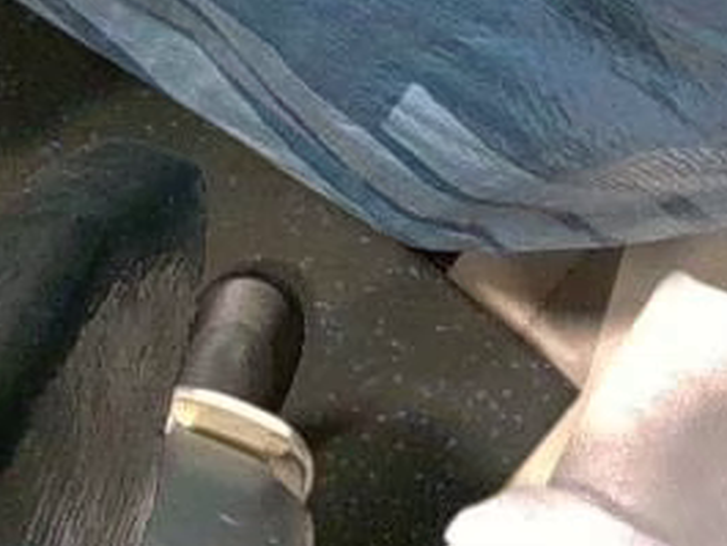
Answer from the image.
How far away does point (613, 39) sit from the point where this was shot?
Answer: 17.2 cm.
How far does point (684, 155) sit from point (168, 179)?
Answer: 14.3 cm.
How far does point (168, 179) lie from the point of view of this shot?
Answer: 8.9 cm.
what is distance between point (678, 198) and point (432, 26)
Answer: 9.2 cm.
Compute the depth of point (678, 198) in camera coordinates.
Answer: 26.0 cm.
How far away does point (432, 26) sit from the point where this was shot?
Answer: 19.9 cm.
